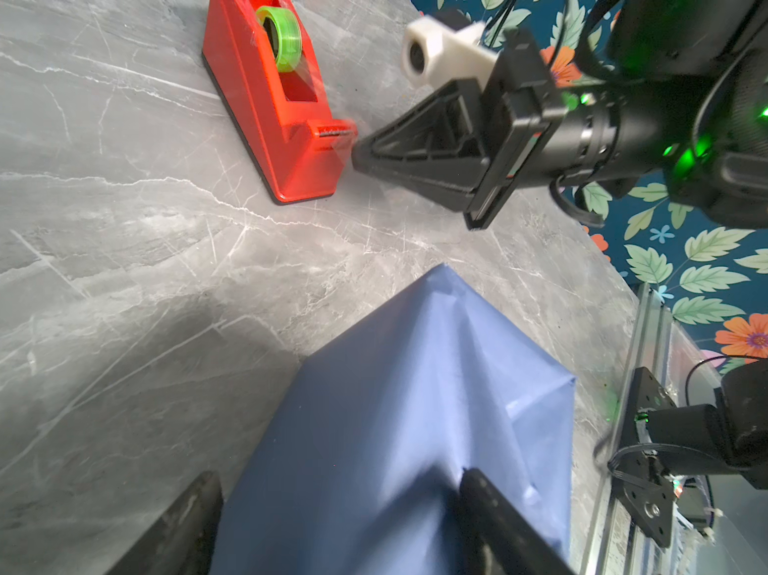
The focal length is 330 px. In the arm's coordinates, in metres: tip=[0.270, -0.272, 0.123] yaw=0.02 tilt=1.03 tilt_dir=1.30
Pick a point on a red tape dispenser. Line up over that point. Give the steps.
Red tape dispenser: pixel (259, 60)
Where the gripper would land: (339, 491)
Gap right in the image ~ -0.038 m
Gap up in the image ~ 0.253 m
Image right, in the arm's axes = (cos(yaw), sin(yaw)) = (cos(0.02), sin(0.02)) = (1.000, 0.020)
Image up, in the arm's axes = (-sin(yaw), cos(yaw)) = (-0.020, 1.000)
Move = gap right * image right + gap up * image up = -0.038 * (1.000, 0.020) + 0.253 * (-0.020, 1.000) = (-0.043, 0.252) m
Target = tip + move = (0.270, -0.272) + (-0.043, 0.252) = (0.227, -0.020) m
Length of the move = sqrt((-0.043)**2 + 0.252**2) = 0.256 m
Lined up before moving (within 0.02 m)? 0.256 >= 0.02, so no
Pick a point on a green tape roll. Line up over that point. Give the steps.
Green tape roll: pixel (279, 21)
Where the gripper would land: (339, 491)
Gap right in the image ~ -0.030 m
Gap up in the image ~ 0.277 m
Image right, in the arm's axes = (cos(yaw), sin(yaw)) = (cos(0.02), sin(0.02)) = (1.000, 0.020)
Image up, in the arm's axes = (-sin(yaw), cos(yaw)) = (-0.020, 1.000)
Move = gap right * image right + gap up * image up = -0.030 * (1.000, 0.020) + 0.277 * (-0.020, 1.000) = (-0.036, 0.276) m
Target = tip + move = (0.270, -0.272) + (-0.036, 0.276) = (0.234, 0.004) m
Length of the move = sqrt((-0.036)**2 + 0.276**2) = 0.278 m
Lined up before moving (within 0.02 m)? 0.278 >= 0.02, so no
